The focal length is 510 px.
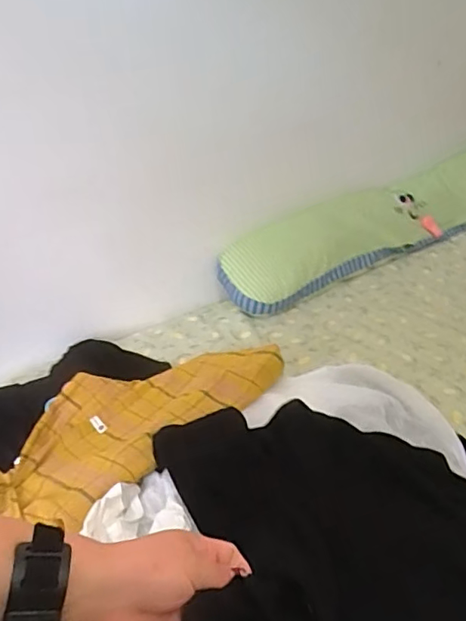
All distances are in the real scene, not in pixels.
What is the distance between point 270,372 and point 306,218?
50.9cm

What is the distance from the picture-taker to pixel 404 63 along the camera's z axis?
919mm

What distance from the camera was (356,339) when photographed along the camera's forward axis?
1105 mm

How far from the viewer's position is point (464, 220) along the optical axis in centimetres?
149.5

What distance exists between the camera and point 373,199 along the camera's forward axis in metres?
1.31

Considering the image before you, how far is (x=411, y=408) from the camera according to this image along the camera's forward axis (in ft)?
2.88

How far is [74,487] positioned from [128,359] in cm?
38.6

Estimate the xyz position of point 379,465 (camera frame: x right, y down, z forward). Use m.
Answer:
(0.171, 0.181, 0.600)

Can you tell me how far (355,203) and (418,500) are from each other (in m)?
0.84

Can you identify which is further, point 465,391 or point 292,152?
point 292,152

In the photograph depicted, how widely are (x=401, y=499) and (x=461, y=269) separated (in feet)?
3.00

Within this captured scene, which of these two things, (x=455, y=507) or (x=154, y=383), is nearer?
(x=455, y=507)

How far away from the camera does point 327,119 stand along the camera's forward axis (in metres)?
1.03

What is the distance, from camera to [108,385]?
0.95m

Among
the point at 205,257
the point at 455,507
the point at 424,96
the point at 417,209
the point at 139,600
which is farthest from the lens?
the point at 417,209

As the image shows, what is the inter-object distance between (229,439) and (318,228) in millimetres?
679

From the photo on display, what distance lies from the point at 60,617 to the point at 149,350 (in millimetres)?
780

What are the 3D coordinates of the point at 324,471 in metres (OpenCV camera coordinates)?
(0.107, 0.187, 0.600)

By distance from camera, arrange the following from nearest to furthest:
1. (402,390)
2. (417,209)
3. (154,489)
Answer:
(154,489), (402,390), (417,209)

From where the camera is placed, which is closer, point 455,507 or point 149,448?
point 455,507

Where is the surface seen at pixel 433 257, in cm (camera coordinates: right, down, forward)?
(54.2, -14.4, 137.9)

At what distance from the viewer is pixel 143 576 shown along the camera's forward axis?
358mm

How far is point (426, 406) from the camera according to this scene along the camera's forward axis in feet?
2.90
